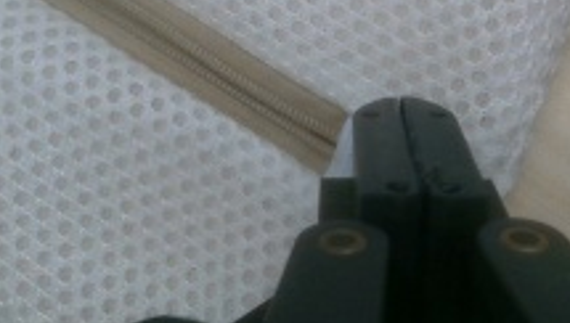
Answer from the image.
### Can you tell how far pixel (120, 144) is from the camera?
109 mm.

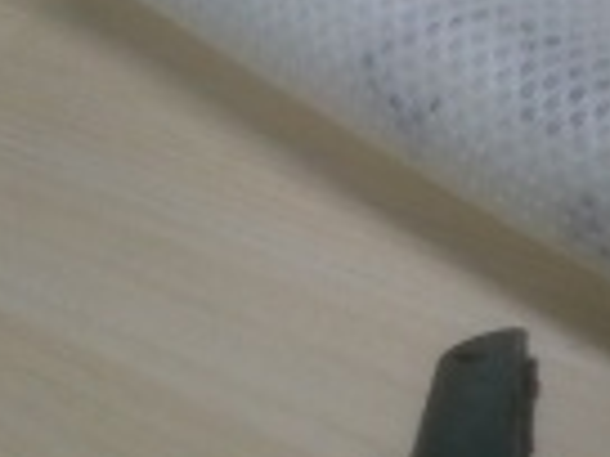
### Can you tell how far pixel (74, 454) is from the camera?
183 mm.

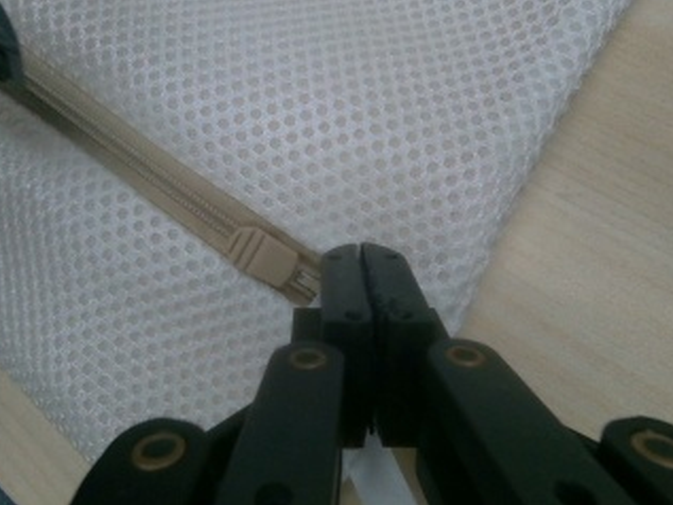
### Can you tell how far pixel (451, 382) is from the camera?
63 mm.

